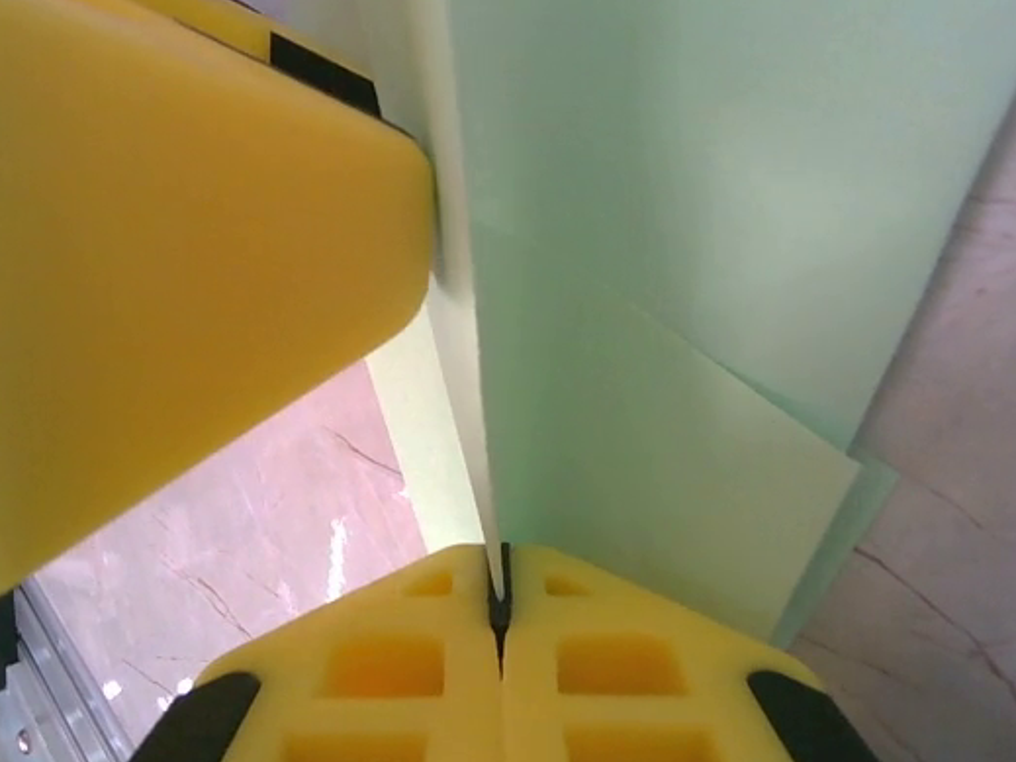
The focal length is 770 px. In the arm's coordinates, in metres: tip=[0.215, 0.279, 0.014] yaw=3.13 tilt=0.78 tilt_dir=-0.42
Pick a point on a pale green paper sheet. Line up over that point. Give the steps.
Pale green paper sheet: pixel (695, 120)
Where the gripper would land: (538, 566)
Error right in the image ≈ 0.021 m
Error up in the image ≈ 0.054 m
Image right, in the arm's axes = (cos(yaw), sin(yaw)) = (cos(3.13), sin(3.13)) = (-1.000, 0.012)
Image up, in the arm's axes = (-sin(yaw), cos(yaw)) = (-0.012, -1.000)
Move = error right × image right + error up × image up = 0.021 × (-1.000, 0.012) + 0.054 × (-0.012, -1.000) = (-0.022, -0.054) m
New position = tip + move = (0.215, 0.279) + (-0.022, -0.054) = (0.193, 0.225) m
Length of the move = √((-0.022)² + (-0.054)²) = 0.058 m
Lined up to begin with (within 0.02 m)? 0.058 ≥ 0.02, so no
